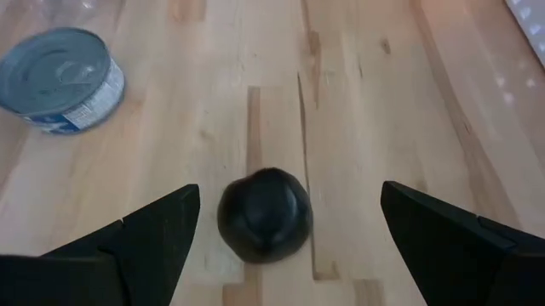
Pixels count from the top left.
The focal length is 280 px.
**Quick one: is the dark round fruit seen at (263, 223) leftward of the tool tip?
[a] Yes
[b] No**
[a] Yes

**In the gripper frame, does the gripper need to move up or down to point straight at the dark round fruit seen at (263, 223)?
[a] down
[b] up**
[a] down

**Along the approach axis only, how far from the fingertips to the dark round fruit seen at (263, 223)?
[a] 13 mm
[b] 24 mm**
[b] 24 mm

